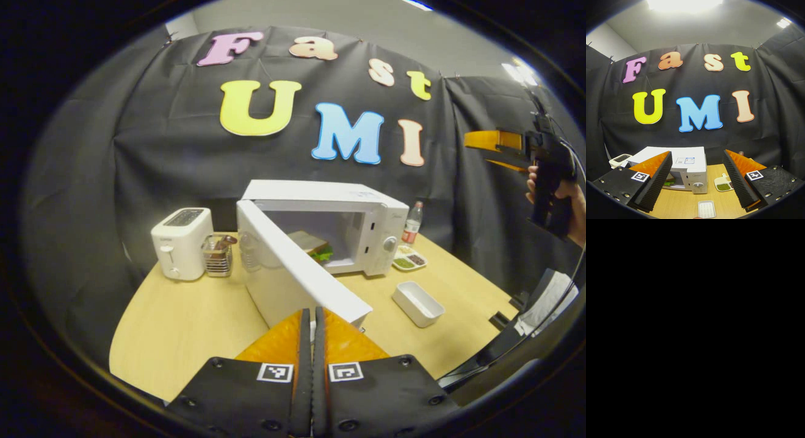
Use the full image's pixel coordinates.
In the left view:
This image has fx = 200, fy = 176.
Compute the depth of the white toaster located at x=181, y=242 in camera coordinates. [centimetres] Just the number. Answer: 45.1
Which would the camera see as farther away: the white microwave located at x=374, y=225 or the divided dish located at x=409, y=258? Answer: divided dish
The metal holder located at x=217, y=254 is how far from the camera, in centimetres? Just the number. Answer: 53.5
Could you estimate how far the bottle located at x=412, y=223 is from the camera, in centimetres? Just the number. Answer: 72.4
Depth reading at pixel x=317, y=363, in centimetres? Just the number. Answer: 6.7
What's the distance from my viewpoint to the sandwich located at x=315, y=246, in centimetres? Just the number. Answer: 61.1
